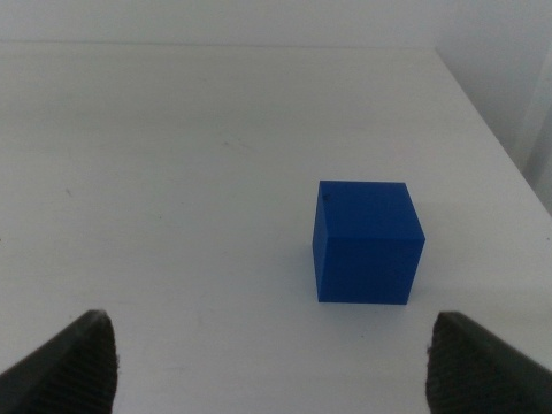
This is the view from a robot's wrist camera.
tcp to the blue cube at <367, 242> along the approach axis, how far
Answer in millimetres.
149 millimetres.

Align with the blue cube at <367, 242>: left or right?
Right.

